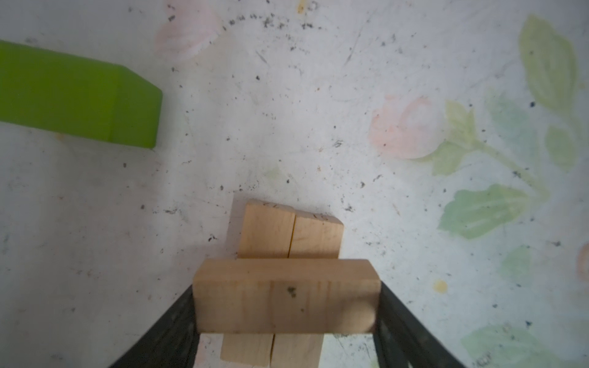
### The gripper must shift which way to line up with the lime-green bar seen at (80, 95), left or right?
Left.

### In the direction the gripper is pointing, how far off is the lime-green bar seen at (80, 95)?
Approx. 2.5 centimetres.

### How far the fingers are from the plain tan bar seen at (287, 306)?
Approx. 1.1 centimetres.

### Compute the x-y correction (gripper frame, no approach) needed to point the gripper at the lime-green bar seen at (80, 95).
Left: 7.9 centimetres; up: 7.8 centimetres.

